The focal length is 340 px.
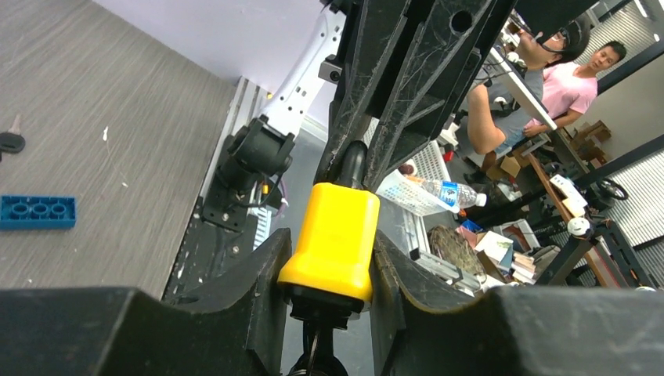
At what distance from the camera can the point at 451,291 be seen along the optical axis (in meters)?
0.075

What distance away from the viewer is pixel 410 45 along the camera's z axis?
0.129 m

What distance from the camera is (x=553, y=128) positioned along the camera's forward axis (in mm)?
889

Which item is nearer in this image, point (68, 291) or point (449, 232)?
point (68, 291)

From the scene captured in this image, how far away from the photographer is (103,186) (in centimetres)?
44.7

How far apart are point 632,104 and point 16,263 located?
19.895ft

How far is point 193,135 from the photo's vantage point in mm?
596

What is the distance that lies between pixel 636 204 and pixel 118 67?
14.048 ft

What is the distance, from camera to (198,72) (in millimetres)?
700

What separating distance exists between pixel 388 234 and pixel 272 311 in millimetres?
726

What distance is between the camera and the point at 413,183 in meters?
0.813

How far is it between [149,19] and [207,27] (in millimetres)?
112

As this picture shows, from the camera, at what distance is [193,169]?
21.89 inches

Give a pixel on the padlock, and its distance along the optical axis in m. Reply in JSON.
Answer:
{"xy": [333, 244], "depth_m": 0.102}

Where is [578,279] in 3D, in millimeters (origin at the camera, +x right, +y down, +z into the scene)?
(2047, 751, 2782)

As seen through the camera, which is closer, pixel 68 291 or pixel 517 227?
pixel 68 291

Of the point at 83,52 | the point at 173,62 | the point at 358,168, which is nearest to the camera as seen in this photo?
the point at 358,168

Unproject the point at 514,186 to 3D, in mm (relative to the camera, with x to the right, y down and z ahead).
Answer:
(1775, -20, 3280)

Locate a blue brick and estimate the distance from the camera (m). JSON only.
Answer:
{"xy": [37, 211], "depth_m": 0.375}
